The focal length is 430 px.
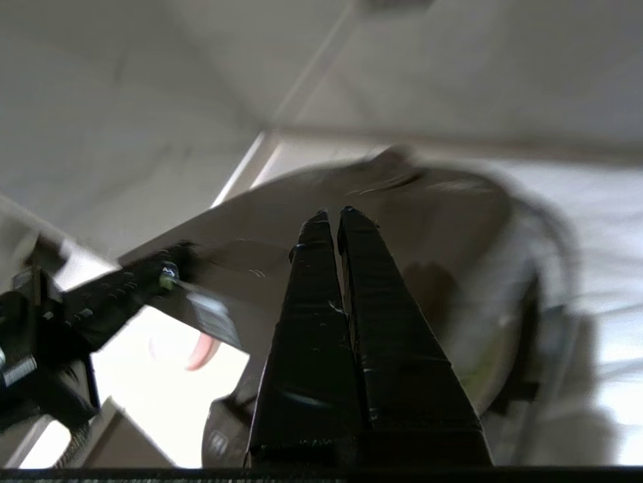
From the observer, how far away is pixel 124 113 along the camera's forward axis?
70.9 centimetres

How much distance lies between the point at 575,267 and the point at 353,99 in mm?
391

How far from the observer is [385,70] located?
0.591 meters

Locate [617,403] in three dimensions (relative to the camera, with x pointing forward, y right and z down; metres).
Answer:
(0.404, 0.273, 0.150)

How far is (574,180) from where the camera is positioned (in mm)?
526

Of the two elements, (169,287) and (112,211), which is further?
(112,211)

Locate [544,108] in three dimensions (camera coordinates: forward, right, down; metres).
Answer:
(0.514, 0.261, -0.156)

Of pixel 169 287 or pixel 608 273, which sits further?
pixel 608 273

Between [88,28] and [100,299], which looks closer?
[100,299]

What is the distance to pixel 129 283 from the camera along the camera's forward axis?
0.247 metres

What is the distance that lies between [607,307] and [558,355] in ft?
0.232

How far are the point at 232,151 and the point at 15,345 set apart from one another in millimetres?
709

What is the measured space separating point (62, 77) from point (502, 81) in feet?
2.011

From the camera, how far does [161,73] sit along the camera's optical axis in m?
0.743

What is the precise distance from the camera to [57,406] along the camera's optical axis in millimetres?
220

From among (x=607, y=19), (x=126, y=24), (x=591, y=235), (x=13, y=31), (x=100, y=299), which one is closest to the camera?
(x=100, y=299)

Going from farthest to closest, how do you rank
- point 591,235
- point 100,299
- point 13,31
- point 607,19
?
point 13,31
point 591,235
point 607,19
point 100,299

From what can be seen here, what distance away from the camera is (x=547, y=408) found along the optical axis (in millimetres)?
427

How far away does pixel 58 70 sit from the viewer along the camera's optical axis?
62.6 centimetres

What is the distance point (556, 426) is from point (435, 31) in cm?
43.7

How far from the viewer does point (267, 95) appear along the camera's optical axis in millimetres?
796

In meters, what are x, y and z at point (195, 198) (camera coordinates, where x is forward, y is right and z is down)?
(0.836, -0.245, -0.083)

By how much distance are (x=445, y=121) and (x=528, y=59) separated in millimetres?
154
